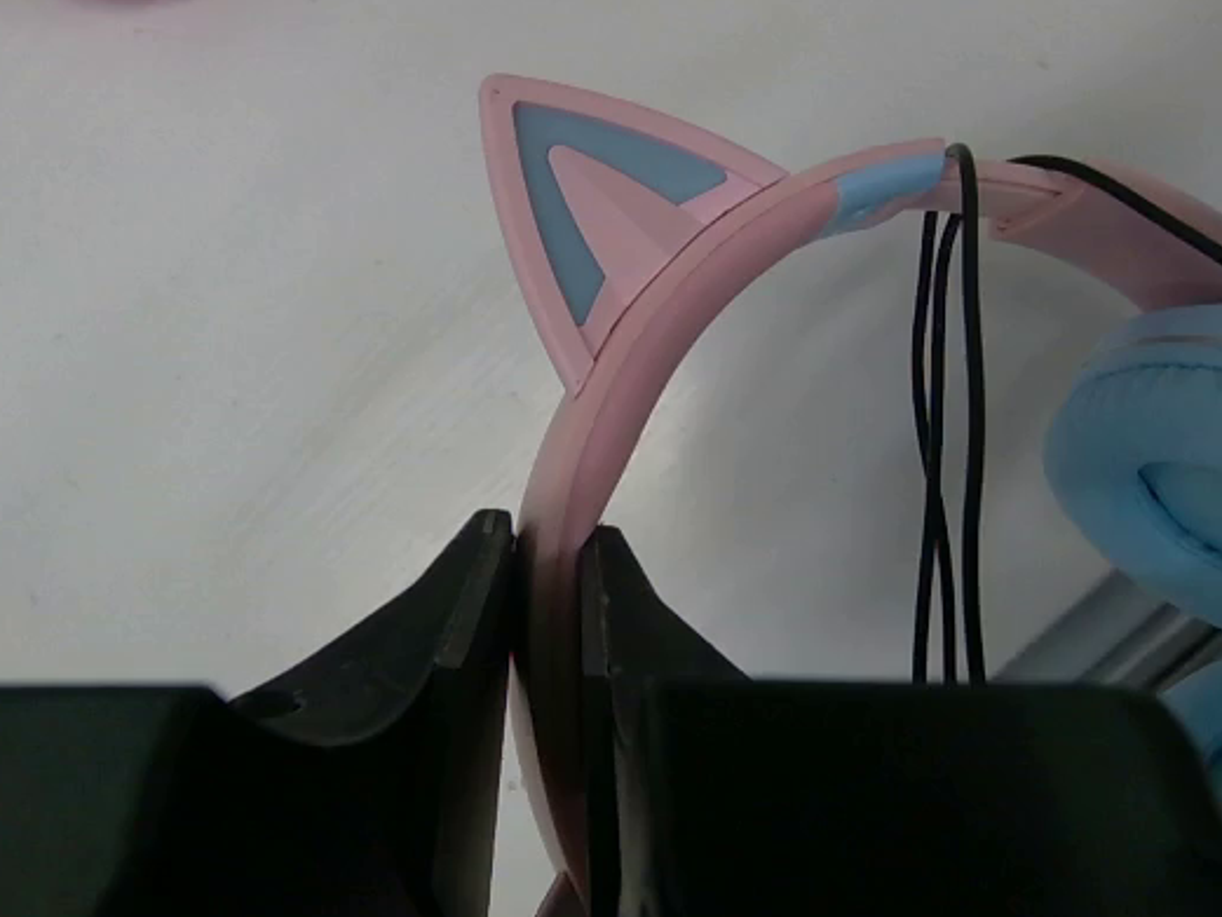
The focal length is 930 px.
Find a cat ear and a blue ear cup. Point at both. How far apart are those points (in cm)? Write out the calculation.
Cat ear: pixel (608, 186), depth ≈ 14.8 cm
Blue ear cup: pixel (1190, 439), depth ≈ 17.1 cm
Offset across the image ≈ 11.7 cm
Depth offset = 17.1 − 14.8 = 2.3 cm
Total distance = √(offset across the image² + depth offset²) = √(11.7² + 2.3²) = 11.9 cm
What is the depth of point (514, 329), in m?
0.34
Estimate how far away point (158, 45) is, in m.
0.36
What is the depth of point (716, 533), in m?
0.33
